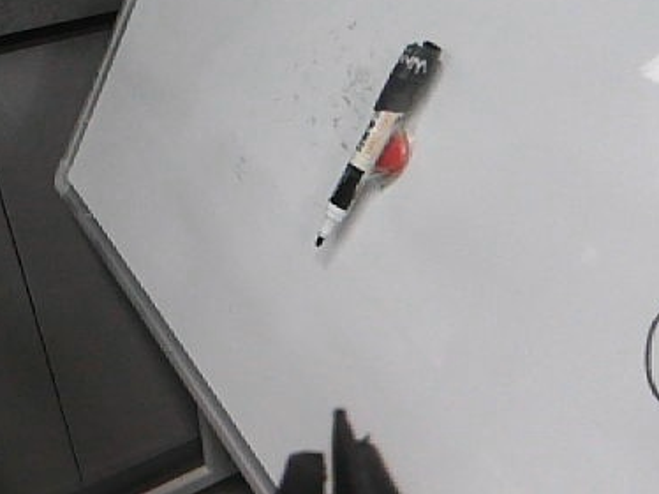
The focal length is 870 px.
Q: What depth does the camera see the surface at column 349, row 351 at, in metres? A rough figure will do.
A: Around 0.55m.
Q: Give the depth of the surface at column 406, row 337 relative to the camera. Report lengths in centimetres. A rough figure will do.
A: I'd estimate 52cm.
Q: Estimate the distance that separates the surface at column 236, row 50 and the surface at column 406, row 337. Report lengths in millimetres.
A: Straight line: 282mm.
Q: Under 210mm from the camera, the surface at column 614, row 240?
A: No
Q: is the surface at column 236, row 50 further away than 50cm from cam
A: Yes
